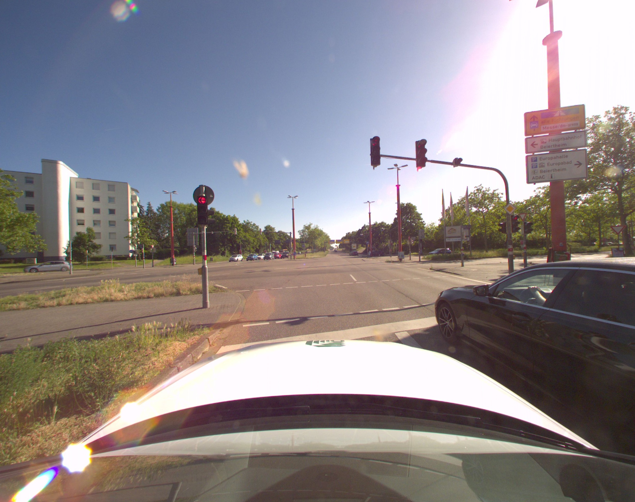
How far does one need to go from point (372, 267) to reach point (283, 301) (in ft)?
48.7

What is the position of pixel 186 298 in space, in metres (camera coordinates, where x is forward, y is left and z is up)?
(8.50, 4.84, -1.72)

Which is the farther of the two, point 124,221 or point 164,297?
point 124,221

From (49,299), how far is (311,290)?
9136 mm

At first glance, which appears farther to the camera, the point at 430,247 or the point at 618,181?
the point at 430,247

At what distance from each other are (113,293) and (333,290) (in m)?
8.61

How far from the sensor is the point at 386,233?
72.8 metres

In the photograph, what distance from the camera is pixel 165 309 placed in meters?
6.75

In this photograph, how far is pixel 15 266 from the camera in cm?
4056

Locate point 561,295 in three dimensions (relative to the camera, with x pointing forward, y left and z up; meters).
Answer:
(2.11, -2.13, -0.40)

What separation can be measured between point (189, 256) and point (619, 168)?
68.7m

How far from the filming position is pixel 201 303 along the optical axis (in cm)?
753

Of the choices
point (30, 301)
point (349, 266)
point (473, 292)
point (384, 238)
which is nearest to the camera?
point (473, 292)

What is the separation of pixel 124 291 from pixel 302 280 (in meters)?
7.74

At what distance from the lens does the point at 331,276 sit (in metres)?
14.6

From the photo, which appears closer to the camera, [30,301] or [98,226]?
[30,301]

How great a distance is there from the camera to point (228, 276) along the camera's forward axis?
1585cm

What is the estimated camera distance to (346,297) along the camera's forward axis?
7811 millimetres

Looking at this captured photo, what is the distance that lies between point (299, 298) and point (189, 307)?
328cm

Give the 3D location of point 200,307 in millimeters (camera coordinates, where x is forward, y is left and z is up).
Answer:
(6832, 3487, -1644)

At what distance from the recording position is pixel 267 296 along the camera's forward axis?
27.7 ft

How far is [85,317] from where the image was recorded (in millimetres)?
6220

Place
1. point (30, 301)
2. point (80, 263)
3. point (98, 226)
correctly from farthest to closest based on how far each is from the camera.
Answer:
point (98, 226) → point (80, 263) → point (30, 301)
